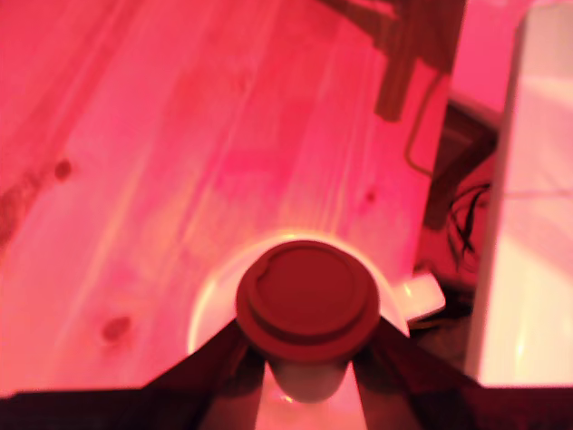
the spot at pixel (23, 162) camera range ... 26 centimetres
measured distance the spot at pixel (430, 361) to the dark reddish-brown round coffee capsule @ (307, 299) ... 3 centimetres
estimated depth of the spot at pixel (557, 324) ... 23 centimetres
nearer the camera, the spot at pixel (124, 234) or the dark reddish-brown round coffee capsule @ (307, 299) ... the dark reddish-brown round coffee capsule @ (307, 299)
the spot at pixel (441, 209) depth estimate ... 118 centimetres
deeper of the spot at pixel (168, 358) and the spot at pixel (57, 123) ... the spot at pixel (57, 123)
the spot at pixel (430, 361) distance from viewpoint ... 9 centimetres
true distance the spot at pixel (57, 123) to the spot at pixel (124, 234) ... 9 centimetres
